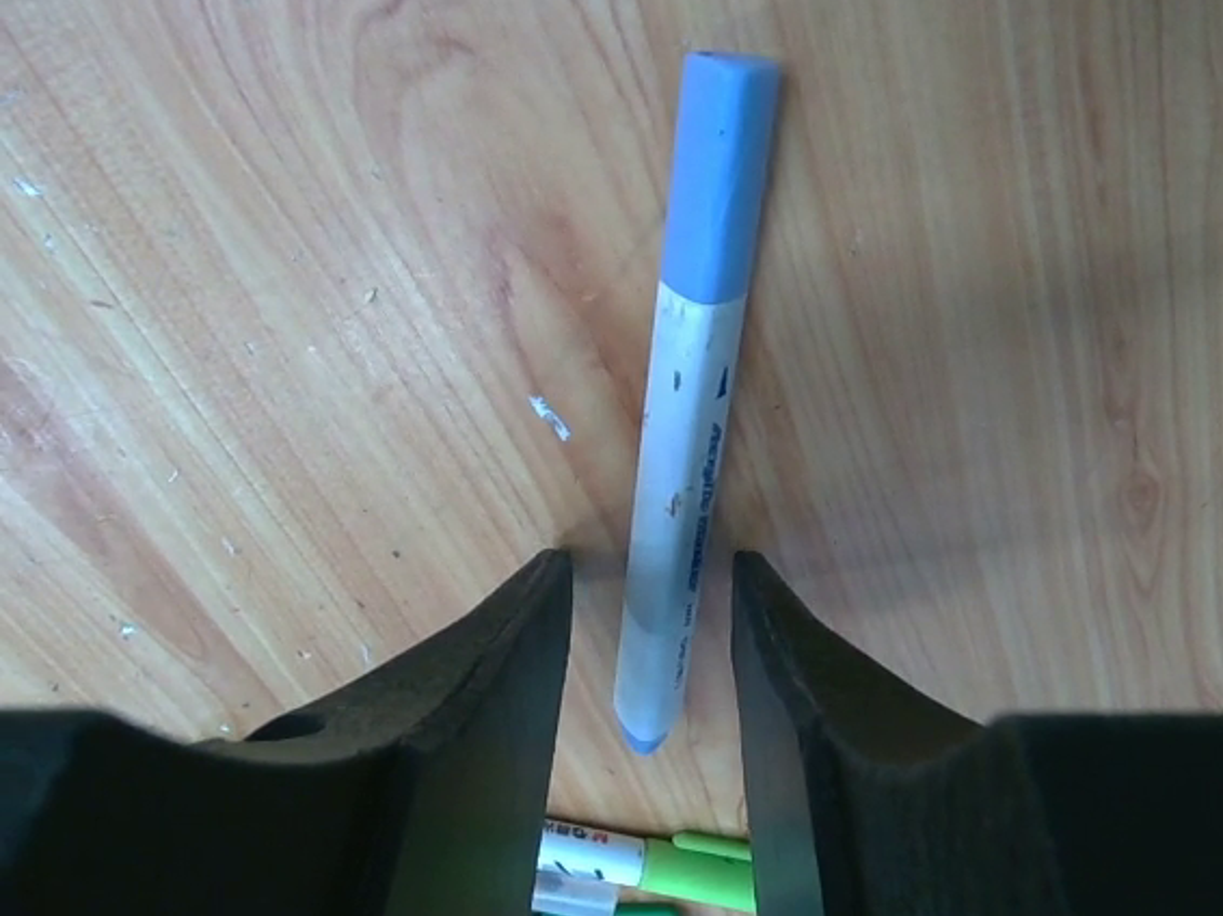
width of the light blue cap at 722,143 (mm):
12
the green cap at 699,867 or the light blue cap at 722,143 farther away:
green cap
